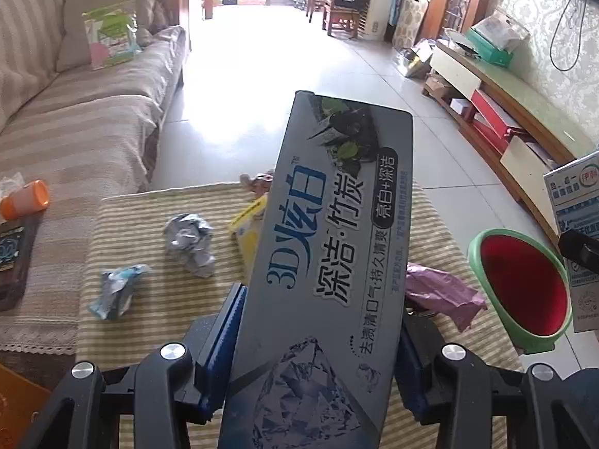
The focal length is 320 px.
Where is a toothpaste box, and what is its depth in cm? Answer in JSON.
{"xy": [309, 391], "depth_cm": 7.9}
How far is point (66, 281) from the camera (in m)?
0.374
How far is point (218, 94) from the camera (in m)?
1.608
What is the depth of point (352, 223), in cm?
9.7
